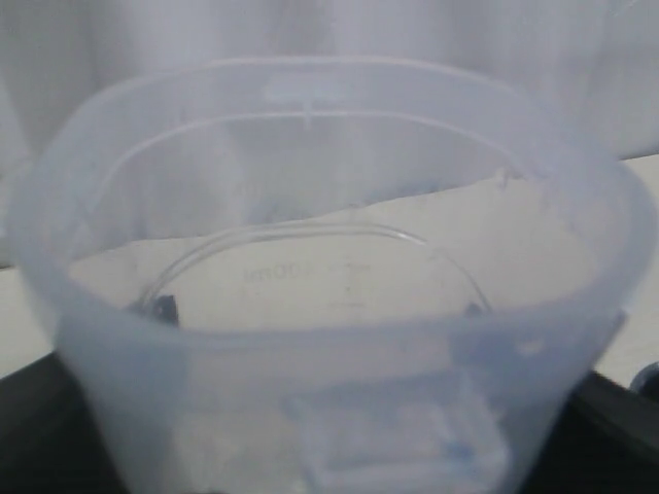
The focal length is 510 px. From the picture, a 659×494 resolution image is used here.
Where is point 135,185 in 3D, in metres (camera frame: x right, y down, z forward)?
(-0.151, -0.030, 0.400)

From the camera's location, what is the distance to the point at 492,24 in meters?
0.440

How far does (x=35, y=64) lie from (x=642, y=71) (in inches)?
21.14

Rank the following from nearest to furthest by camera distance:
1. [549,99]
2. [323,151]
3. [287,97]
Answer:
[287,97], [323,151], [549,99]

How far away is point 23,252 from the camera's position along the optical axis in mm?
383

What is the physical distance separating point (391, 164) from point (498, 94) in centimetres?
11.8

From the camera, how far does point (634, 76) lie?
51.0cm

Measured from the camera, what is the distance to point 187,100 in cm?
39.8

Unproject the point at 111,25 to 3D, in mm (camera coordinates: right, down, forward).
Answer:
(-146, -135, 347)

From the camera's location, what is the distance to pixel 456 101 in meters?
0.465

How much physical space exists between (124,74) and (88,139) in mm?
56

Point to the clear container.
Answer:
[310,273]

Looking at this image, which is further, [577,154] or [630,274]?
[577,154]

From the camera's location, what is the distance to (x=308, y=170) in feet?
1.477

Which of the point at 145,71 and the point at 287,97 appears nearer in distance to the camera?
the point at 145,71

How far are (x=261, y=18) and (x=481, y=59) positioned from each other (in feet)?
0.652

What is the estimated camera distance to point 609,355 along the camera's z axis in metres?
0.303

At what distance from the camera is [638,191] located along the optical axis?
47.3 centimetres
